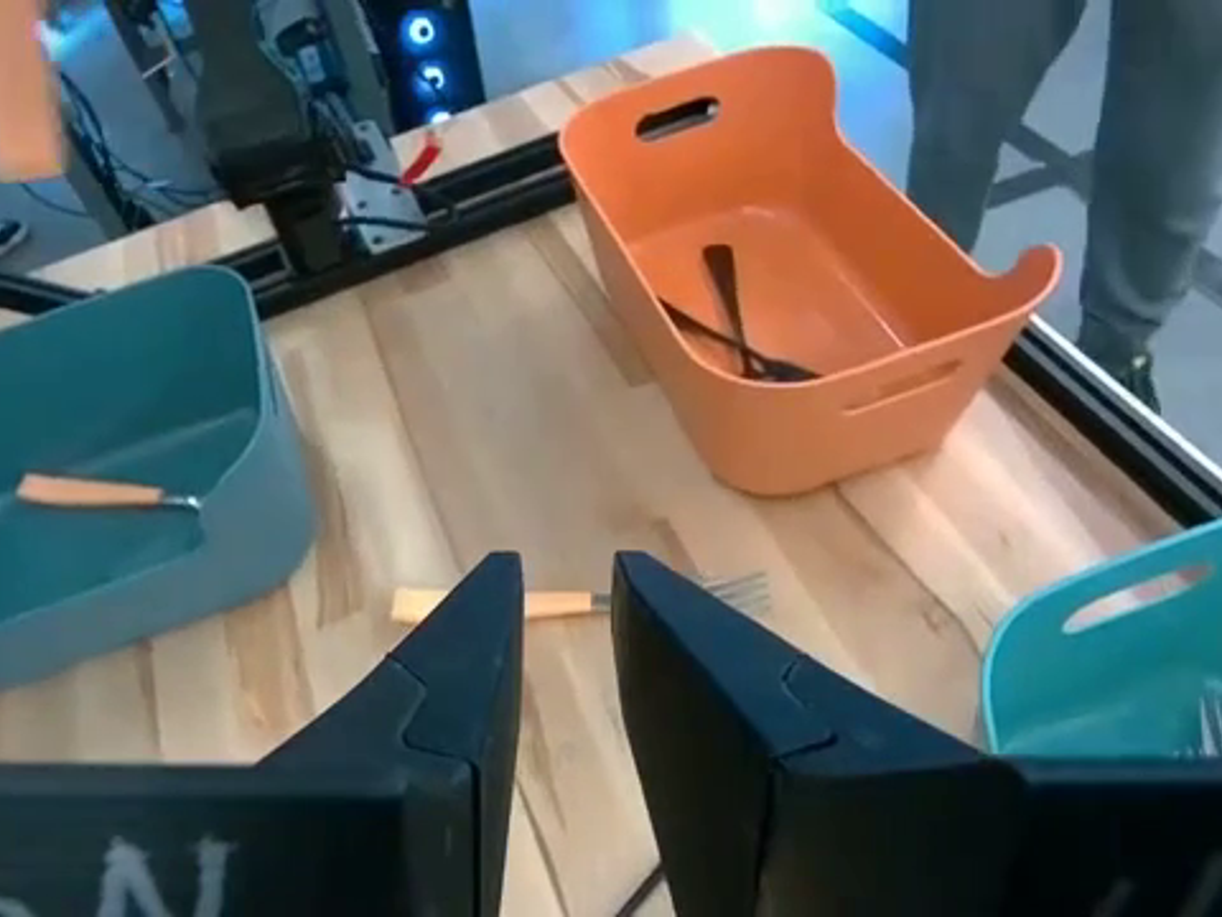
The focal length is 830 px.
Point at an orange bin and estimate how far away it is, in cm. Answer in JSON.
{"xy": [716, 164], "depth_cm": 58.5}
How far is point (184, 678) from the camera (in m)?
0.468
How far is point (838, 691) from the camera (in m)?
0.069
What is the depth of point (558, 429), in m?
0.531
